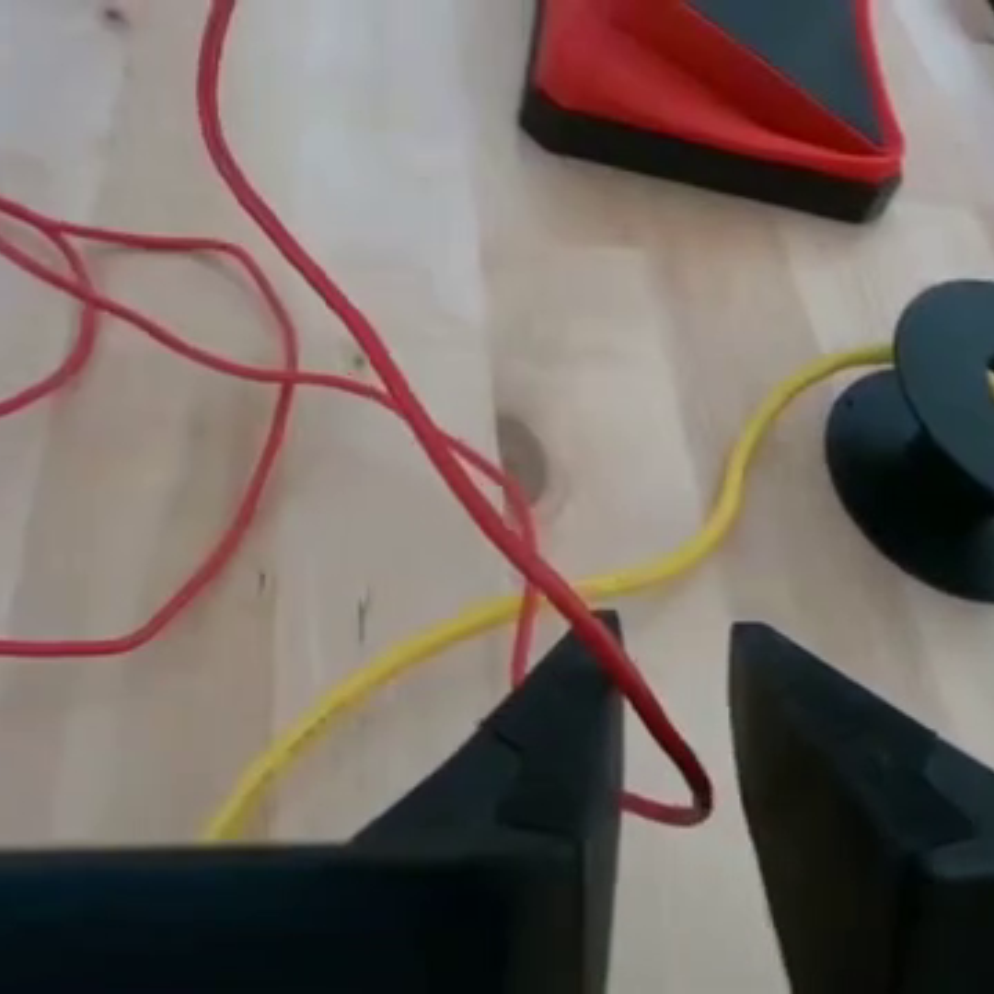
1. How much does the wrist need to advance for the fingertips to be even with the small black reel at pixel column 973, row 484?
That'd be 2.8 inches.
